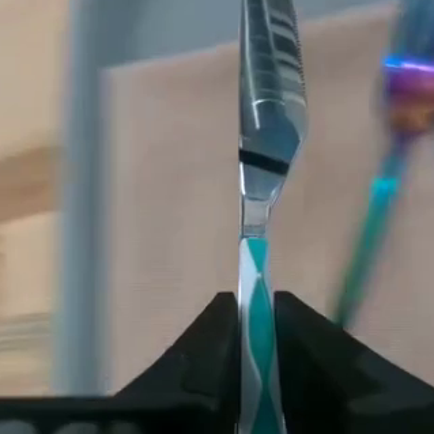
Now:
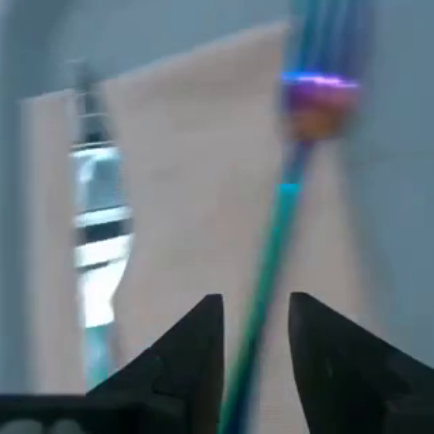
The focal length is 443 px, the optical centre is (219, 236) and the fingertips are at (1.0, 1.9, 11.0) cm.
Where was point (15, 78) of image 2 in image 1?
[100, 48]
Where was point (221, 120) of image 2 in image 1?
[316, 105]
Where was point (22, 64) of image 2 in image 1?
[107, 37]
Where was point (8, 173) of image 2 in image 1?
[90, 146]
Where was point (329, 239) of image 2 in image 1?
[424, 238]
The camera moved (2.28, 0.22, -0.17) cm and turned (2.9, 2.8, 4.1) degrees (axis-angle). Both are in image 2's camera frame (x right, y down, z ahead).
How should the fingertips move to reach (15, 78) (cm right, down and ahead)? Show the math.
Match in image 1: (100, 48)
Lens distortion: small
Corrected for the turn = (100, 48) rotated by (-2.9, -2.8, -4.1) degrees = (67, 81)
Shift in x = 67 - 15 = 52 px
Pixels from centre = 67 - 219 = -152 px
Depth = (focal length * move right - pixels from centre * move ahead) / shift = (443 * 2.28 - (-152) * (-0.17)) / 52 = (1010.04 - 25.84) / 52 = 984.2 / 52 = 18.9 cm
Right of the camera ~ -8.8 cm
Down from the camera ~ -6.9 cm
Offset = (right, down, depth) - fingertips = (-8.8, -6.9, 18.9) - (1.0, 1.9, 11.0) = (-9.8, -8.8, 7.9) cm
If I closed now, would that point be between the fingertips? no
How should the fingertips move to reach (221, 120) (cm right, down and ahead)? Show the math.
Match in image 1: (316, 105)
Lens distortion: small
Corrected for the turn = (316, 105) rotated by (-2.9, -2.8, -4.1) degrees = (284, 124)
Shift in x = 284 - 221 = 63 px
Pixels from centre = 284 - 219 = 65 px
Depth = (focal length * move right - pixels from centre * move ahead) / shift = (443 * 2.28 - 65 * (-0.17)) / 63 = (1010.04 - (-11.05)) / 63 = 1021.09 / 63 = 16.2 cm
Right of the camera = (x - centre x) * depth / focal length = (221 - 219) * 16.2 / 443 = 0.1 cm
Down from the camera = (y - centre y) * depth / focal length = (120 - 236) * 16.2 / 443 = -4.2 cm
Offset = (right, down, depth) - fingertips = (0.1, -4.2, 16.2) - (1.0, 1.9, 11.0) = (-0.9, -6.1, 5.2) cm
If I closed now, would that point be between the fingertips? no
